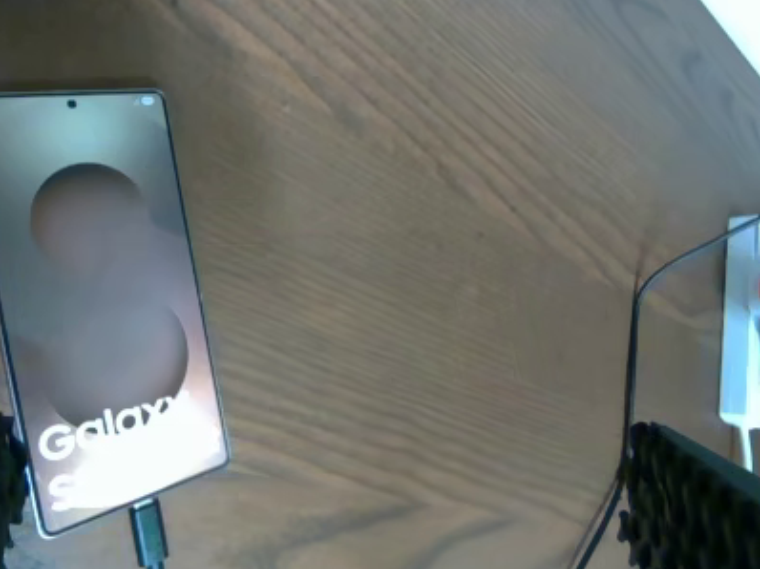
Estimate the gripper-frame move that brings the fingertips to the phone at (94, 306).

0.091 m left, 0.055 m down, 0.130 m forward.

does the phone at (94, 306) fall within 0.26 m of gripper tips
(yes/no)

Yes.

